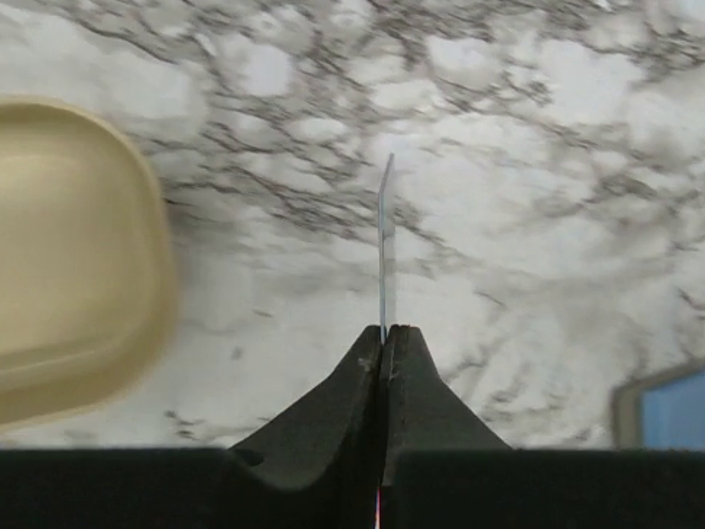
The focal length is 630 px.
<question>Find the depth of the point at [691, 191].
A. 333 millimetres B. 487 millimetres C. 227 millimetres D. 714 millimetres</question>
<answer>A.</answer>
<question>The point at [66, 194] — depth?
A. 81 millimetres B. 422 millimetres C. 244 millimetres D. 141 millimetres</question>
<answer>C.</answer>
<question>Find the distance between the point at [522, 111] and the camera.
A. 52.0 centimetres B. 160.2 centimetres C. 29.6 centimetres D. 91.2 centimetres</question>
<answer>C.</answer>
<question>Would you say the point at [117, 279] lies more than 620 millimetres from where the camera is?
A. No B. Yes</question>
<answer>A.</answer>
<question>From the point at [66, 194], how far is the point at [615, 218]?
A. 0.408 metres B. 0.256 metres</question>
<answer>B.</answer>
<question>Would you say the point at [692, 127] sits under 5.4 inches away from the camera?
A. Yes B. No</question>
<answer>B.</answer>
